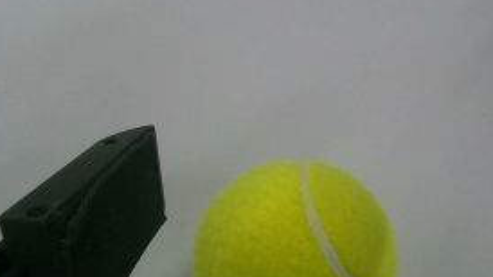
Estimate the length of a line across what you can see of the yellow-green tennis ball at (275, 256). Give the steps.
True span ≈ 6.0 cm
Edges: (195, 256), (396, 256)
Span in the image = 396 - 195 = 201 px
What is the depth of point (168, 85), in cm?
18.6
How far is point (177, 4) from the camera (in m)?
0.207
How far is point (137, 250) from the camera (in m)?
0.084
